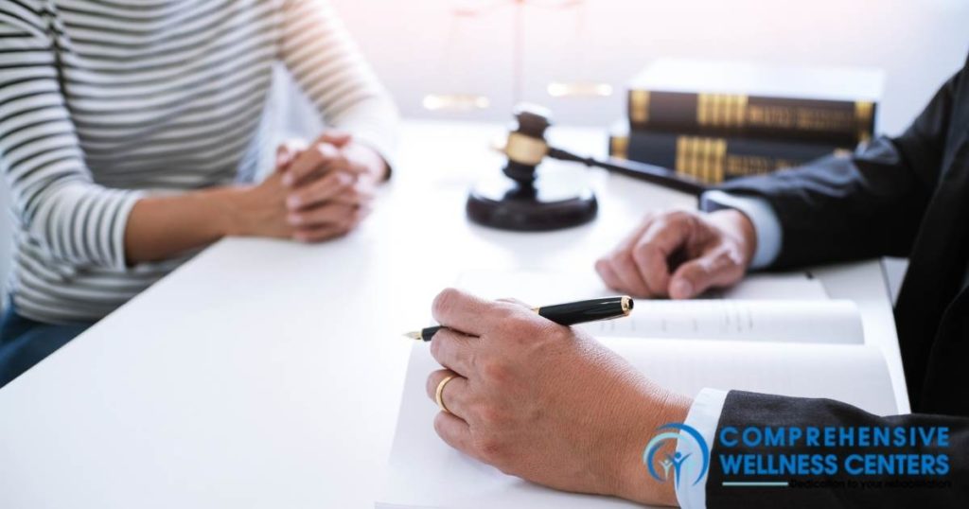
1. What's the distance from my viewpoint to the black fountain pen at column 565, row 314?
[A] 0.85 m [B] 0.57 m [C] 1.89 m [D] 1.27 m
A
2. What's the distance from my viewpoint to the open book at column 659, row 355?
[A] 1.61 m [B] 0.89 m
B
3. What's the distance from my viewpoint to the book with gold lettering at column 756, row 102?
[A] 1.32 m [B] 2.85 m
A
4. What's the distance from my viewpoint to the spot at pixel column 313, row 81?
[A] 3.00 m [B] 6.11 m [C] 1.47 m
C
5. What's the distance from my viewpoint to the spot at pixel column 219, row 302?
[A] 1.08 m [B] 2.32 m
A
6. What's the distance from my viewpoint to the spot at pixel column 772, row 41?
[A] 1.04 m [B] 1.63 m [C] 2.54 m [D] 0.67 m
B
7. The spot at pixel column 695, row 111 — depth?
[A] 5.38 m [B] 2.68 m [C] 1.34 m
C
